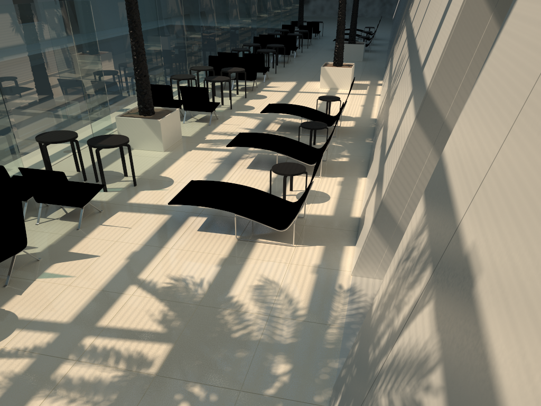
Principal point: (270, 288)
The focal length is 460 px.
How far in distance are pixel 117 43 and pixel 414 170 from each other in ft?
28.3

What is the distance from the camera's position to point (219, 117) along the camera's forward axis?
1199 centimetres

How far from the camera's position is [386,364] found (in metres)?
2.49

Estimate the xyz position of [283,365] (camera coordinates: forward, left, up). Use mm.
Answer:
(4425, -124, -737)

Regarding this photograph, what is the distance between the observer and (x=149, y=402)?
4028 mm

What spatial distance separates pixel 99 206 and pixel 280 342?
14.2ft

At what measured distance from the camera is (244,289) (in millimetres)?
5471

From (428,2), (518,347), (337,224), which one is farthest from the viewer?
(428,2)

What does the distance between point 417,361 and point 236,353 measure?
2.77 metres

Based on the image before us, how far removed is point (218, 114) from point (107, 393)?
977 cm

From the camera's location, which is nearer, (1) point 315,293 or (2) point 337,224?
(1) point 315,293

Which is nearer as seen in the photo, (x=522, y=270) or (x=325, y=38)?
(x=522, y=270)

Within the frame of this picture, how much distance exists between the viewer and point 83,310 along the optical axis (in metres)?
5.12

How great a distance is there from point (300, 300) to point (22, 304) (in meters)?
3.14

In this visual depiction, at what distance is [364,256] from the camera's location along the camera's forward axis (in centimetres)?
556

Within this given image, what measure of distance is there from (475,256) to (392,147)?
4437 millimetres

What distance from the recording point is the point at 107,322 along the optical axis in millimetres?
4945

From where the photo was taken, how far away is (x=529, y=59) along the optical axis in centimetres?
182

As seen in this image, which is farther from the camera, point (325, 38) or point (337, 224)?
point (325, 38)

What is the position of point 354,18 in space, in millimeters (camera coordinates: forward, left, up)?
(19210, -3492, 11276)

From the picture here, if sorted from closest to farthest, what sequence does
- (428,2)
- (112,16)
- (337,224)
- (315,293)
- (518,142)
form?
1. (518,142)
2. (315,293)
3. (337,224)
4. (428,2)
5. (112,16)

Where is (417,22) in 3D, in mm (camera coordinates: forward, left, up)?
(8551, -2732, 4931)

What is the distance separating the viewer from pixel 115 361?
4.44 meters
